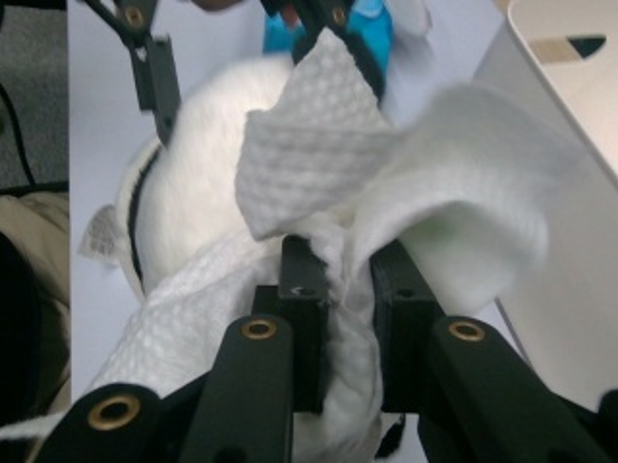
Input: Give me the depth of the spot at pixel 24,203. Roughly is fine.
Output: That's 17 inches.
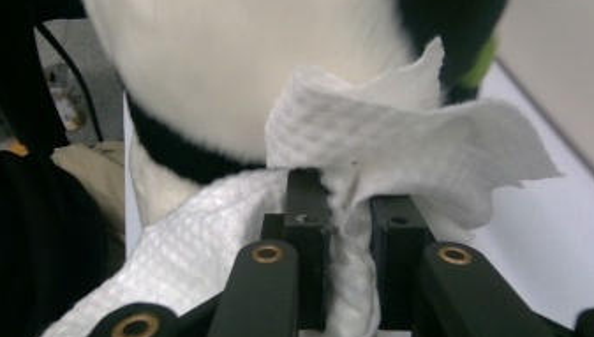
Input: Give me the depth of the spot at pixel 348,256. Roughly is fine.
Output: That's 3 inches.
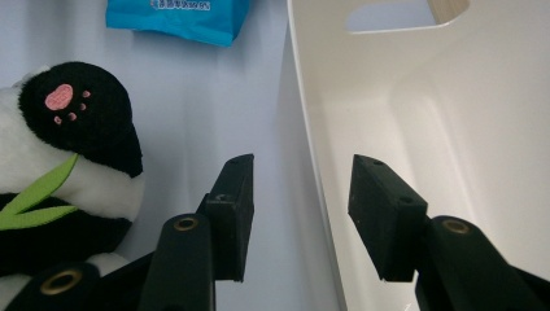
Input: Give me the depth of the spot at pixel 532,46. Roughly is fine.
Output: That's 7 inches.
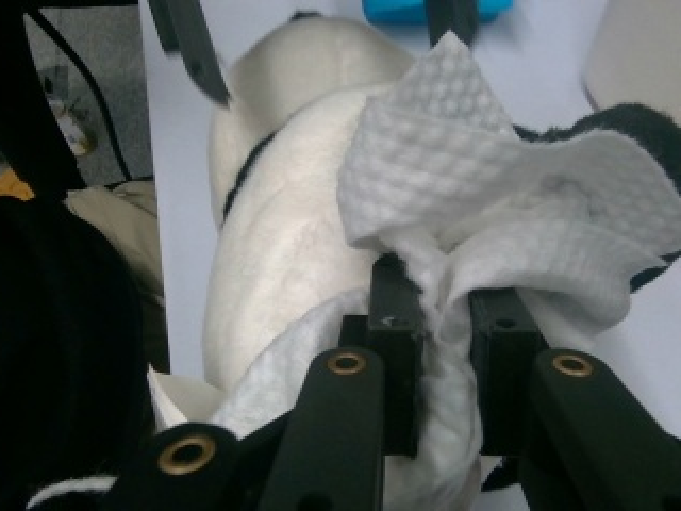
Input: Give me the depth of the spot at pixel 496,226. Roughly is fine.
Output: That's 4 inches.
